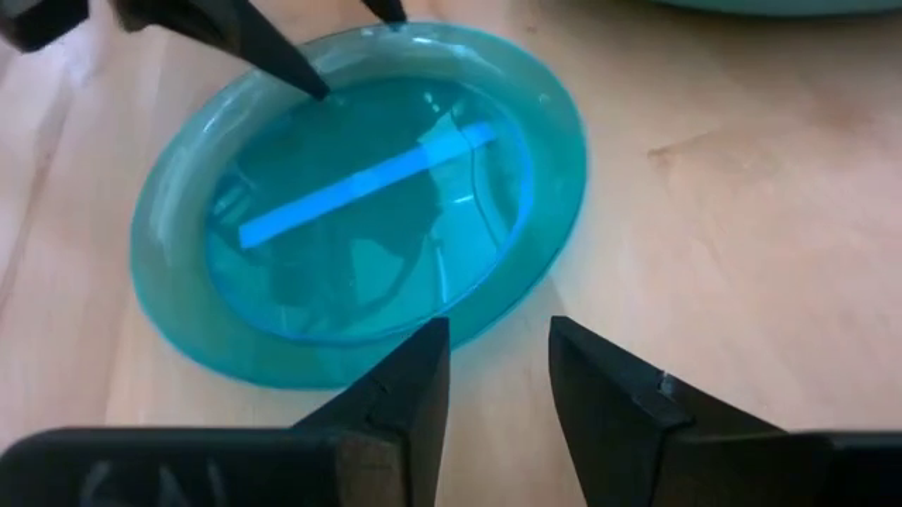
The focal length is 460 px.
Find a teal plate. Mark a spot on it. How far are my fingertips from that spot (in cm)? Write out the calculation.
Where the fingertips would meet: at (497, 332), depth ≈ 10.9 cm
Teal plate: at (358, 213), depth ≈ 15.7 cm
Ahead = object depth - fingertip depth = 15.7 - 10.9 = 4.8 cm
Right of the fingertips ≈ -4.3 cm
Down from the fingertips ≈ -3.3 cm
Straight-line distance = sqrt(ahead^2 + right^2 + down^2) = sqrt(4.8^2 + (-4.3)^2 + (-3.3)^2) = 7.2 cm
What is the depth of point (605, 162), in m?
0.152
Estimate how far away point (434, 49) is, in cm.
18.5
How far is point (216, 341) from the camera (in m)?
0.136
